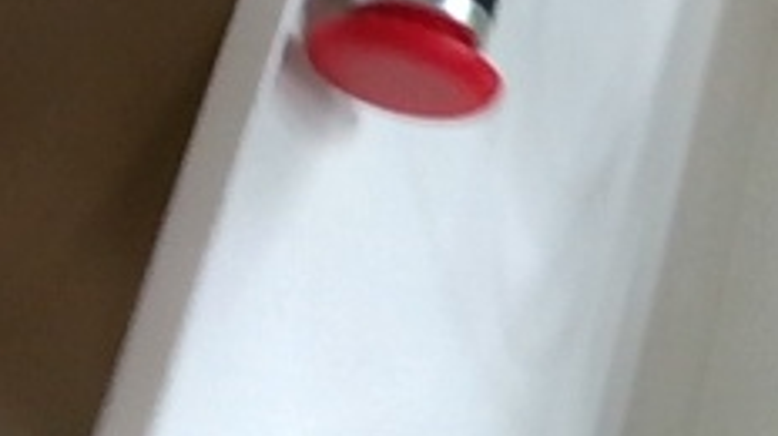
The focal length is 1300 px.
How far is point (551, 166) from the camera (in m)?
0.365
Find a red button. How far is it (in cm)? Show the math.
Position in the image: (400, 58)
Endpoints: (312, 28), (497, 89)
Apparent span = √((497 - 312)² + (89 - 28)²) = 195 px
Physical span ≈ 3.6 cm
Distance from the camera = focal length × physical span / apparent span = 1300 × 3.6 / 195 = 24.0 cm
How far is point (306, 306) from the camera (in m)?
0.270
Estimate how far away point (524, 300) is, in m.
0.359
